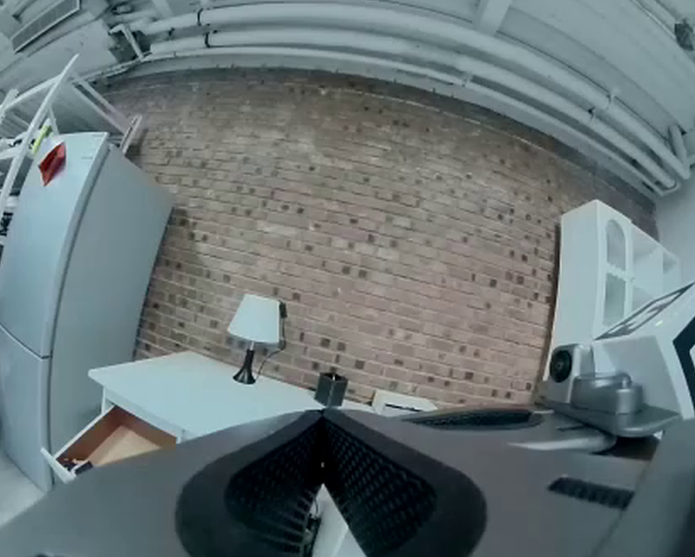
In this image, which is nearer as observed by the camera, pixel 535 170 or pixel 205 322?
pixel 205 322

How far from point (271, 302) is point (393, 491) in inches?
38.34

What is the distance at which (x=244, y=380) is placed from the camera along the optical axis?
93.7 centimetres

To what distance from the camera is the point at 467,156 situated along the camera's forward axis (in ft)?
4.311

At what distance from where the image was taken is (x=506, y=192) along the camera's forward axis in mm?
1300

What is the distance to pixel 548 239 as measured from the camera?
1281 millimetres

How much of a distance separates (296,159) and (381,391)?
1.209 meters

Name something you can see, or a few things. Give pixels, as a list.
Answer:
- grey fridge (58, 302)

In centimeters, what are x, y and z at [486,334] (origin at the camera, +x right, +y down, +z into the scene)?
(68.4, 26.6, 118.9)

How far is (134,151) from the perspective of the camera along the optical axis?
122.7 centimetres

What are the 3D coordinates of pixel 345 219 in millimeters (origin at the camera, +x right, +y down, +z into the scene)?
(-6, -285, 1224)

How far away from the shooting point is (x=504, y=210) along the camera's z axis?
4.209ft

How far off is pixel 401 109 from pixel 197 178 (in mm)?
1213

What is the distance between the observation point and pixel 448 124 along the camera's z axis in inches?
52.74

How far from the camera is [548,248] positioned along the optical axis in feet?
4.181

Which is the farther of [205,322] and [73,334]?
[205,322]

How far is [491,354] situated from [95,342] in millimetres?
1815

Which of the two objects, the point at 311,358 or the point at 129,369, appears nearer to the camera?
the point at 129,369
